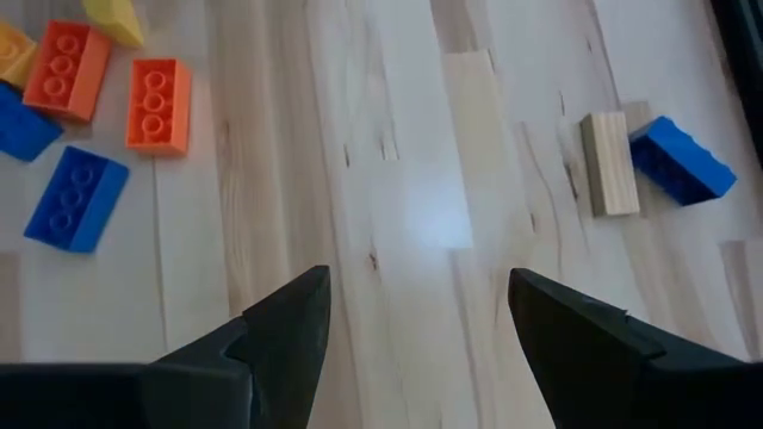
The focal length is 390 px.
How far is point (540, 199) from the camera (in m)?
0.281
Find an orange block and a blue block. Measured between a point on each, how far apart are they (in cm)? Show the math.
Orange block: pixel (62, 91), depth ≈ 25.8 cm
Blue block: pixel (78, 201), depth ≈ 24.8 cm
Difference in the image plane ≈ 7.8 cm
Depth difference = 25.8 − 24.8 = 1.0 cm
Distance = √(difference in the image plane² + depth difference²) = √(7.8² + 1.0²) = 7.9 cm
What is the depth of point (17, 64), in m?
0.260
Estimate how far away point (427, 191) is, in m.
0.279
